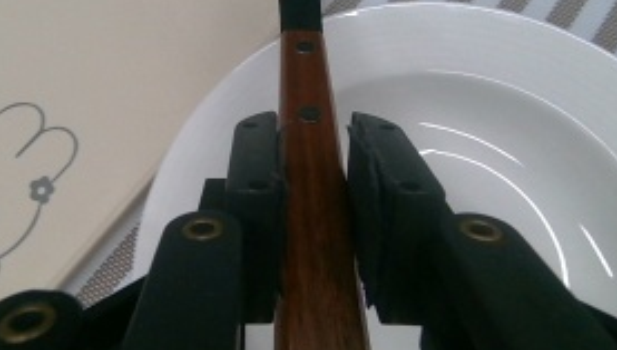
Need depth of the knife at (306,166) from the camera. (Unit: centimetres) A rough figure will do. 9 centimetres.
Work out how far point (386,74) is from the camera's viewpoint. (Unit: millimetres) 194 millimetres.
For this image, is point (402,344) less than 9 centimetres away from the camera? No.
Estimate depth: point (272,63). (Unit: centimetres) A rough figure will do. 19 centimetres.
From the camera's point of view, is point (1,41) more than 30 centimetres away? No.
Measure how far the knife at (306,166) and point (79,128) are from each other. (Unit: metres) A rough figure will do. 0.16 metres.
